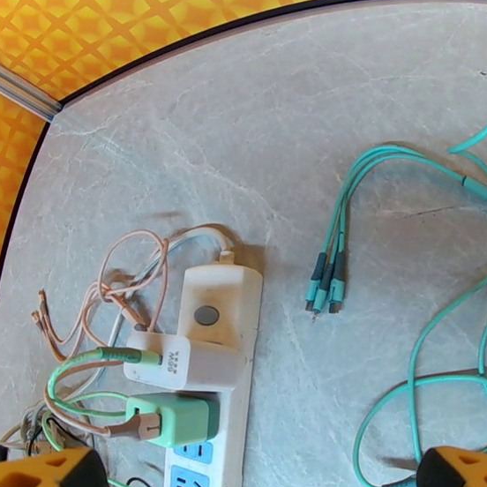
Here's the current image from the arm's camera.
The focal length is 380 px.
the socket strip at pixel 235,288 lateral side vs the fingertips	left
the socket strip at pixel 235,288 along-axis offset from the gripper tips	15.4cm
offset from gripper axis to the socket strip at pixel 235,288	left: 2.0cm, down: 3.3cm
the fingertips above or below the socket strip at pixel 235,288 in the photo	below
